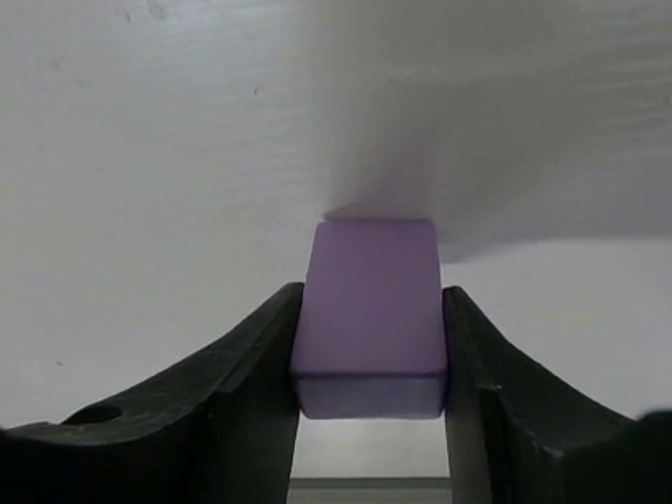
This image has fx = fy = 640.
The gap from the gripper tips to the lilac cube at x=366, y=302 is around 1.4 cm.
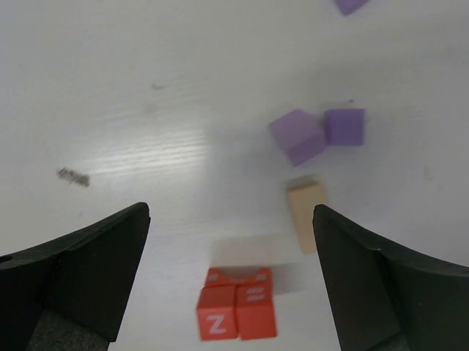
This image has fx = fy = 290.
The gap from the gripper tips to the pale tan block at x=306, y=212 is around 11.8 cm.
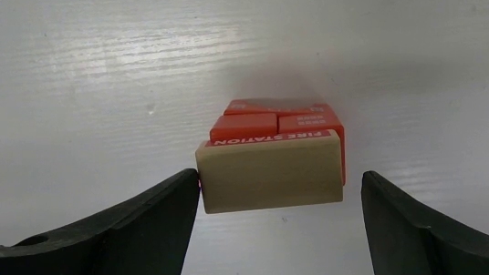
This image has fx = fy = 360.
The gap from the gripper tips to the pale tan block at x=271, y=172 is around 0.6 cm.
